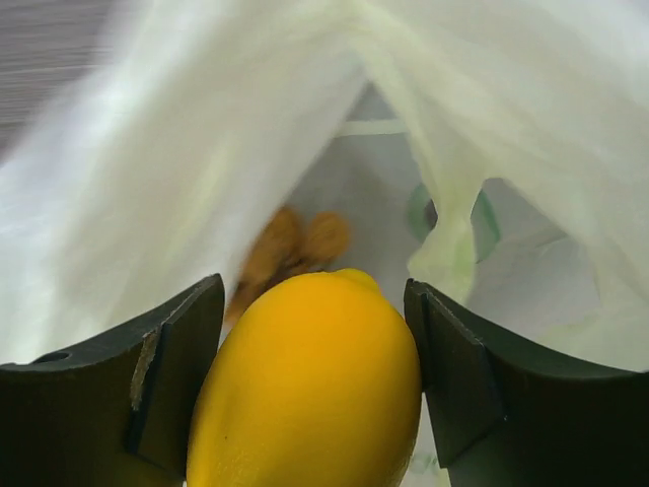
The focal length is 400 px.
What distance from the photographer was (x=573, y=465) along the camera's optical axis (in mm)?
53

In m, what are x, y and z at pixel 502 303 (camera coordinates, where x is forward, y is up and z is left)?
(0.226, -0.035, -0.101)

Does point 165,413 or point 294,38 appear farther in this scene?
point 294,38

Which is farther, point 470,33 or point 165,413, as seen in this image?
point 470,33

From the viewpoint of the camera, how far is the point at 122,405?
0.239 feet

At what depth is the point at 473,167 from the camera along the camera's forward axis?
0.218 m

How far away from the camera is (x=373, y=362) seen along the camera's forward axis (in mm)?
101

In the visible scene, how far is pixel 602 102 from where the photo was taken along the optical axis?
0.683ft

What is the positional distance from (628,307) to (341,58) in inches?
8.27

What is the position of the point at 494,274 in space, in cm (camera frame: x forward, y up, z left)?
(22.6, -1.8, -9.6)

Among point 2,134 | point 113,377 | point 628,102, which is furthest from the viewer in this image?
point 2,134

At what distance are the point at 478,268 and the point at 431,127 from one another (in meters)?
0.084

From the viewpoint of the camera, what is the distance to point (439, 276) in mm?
219

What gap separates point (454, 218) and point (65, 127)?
10.19 inches

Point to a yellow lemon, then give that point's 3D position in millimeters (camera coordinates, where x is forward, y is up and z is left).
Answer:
(309, 396), at (92, -36, 4)

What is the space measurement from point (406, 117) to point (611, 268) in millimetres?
138

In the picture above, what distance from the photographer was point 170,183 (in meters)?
0.233

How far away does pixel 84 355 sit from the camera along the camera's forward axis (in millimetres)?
70
